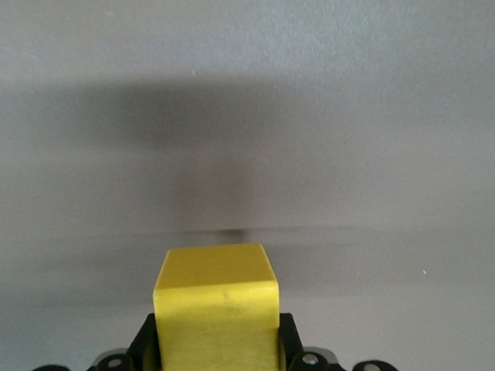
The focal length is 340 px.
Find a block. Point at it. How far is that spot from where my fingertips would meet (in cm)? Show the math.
Where the fingertips would meet: pixel (220, 329), depth ≈ 16.4 cm
Block: pixel (216, 292), depth ≈ 12.9 cm
Forward = object depth − fingertip depth = 12.9 − 16.4 = -3.5 cm
Right of the fingertips ≈ 0.1 cm
Down from the fingertips ≈ -2.7 cm
Straight-line distance = √(forward² + right² + down²) = √((-3.5)² + 0.1² + (-2.7)²) = 4.4 cm
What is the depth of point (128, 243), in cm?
20.0
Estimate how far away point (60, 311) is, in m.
0.219
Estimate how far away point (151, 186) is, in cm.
18.6
